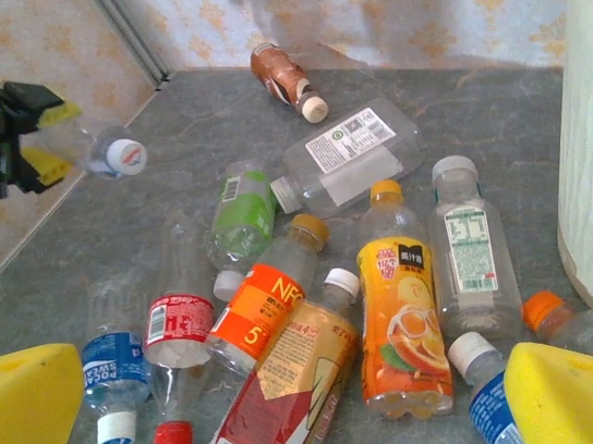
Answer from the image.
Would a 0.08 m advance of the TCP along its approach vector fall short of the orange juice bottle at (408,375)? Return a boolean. True
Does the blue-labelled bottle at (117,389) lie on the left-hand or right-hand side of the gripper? Left.
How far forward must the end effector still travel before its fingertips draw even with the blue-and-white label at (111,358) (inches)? 8.5 in.
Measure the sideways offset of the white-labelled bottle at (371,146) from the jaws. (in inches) Right by 3.2 in.
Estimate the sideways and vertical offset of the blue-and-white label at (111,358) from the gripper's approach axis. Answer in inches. Left by 6.5 in / down by 8.8 in.
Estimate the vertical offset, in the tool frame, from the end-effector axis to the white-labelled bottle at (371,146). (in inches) Down by 2.7 in.
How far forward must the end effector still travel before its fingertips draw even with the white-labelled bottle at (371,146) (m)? 0.354 m.
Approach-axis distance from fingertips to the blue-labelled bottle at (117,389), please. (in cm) 19.8 cm.
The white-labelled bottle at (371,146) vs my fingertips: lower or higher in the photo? Higher.
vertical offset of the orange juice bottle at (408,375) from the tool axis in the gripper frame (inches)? Down by 6.1 in.
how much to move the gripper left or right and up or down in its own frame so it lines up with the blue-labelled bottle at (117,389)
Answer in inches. Left by 6.2 in / down by 9.5 in.
